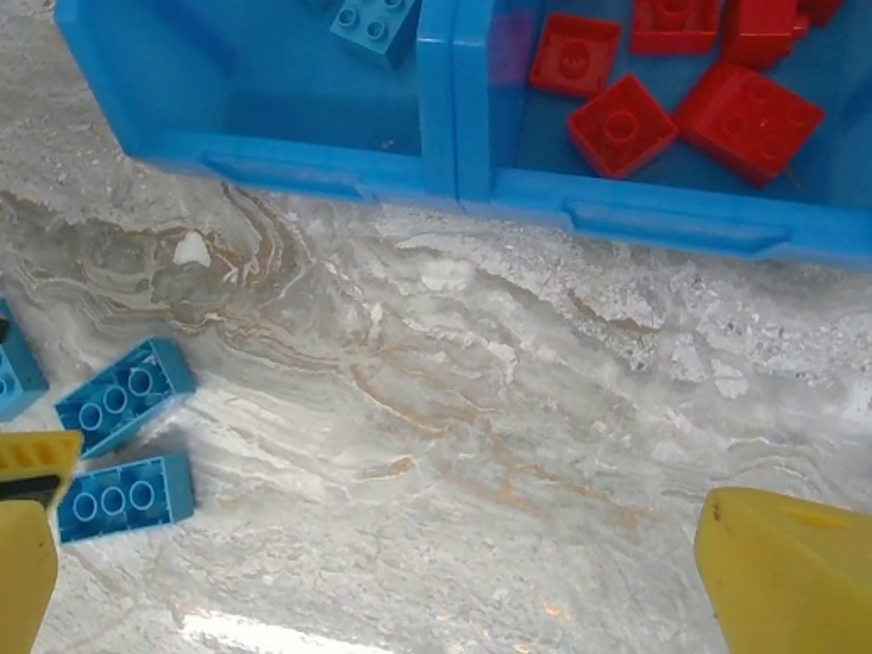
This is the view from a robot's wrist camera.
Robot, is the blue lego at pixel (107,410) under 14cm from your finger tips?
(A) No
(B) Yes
A
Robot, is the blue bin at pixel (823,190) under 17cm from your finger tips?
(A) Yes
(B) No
B
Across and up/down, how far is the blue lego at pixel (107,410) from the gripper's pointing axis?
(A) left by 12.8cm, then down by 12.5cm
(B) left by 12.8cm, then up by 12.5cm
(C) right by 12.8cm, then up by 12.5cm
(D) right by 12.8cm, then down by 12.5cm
A
